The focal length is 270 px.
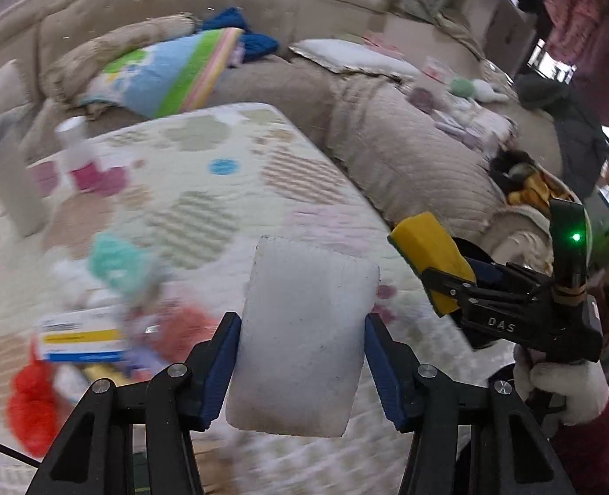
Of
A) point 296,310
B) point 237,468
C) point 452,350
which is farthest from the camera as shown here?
point 452,350

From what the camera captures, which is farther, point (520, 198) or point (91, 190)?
point (520, 198)

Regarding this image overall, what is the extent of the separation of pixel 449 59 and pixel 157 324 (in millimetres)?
1845

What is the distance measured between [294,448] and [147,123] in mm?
554

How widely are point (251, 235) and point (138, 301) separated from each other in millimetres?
148

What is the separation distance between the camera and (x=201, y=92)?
2.583 feet

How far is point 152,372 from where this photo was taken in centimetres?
17.5

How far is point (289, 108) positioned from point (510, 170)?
35.47 inches

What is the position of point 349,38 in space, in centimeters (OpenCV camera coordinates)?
(29.1, -134.2, 134.2)

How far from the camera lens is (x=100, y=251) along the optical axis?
0.210 metres

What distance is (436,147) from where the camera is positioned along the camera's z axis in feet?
2.731

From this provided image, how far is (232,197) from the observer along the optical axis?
34.2cm

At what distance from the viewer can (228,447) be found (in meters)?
0.175

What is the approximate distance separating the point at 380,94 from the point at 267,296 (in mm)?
1219

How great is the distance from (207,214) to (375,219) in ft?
0.759

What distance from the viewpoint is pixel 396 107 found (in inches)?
38.31

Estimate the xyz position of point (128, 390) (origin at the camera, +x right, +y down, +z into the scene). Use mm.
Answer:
(-58, 47, 66)

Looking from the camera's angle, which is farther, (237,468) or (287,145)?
(287,145)

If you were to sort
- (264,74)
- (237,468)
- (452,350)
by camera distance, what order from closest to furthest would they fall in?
(237,468) < (452,350) < (264,74)

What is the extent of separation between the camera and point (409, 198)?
91.7 centimetres

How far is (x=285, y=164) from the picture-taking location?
406 millimetres

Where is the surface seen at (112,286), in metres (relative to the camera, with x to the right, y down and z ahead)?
(-0.174, 0.034, 0.199)

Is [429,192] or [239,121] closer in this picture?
[239,121]
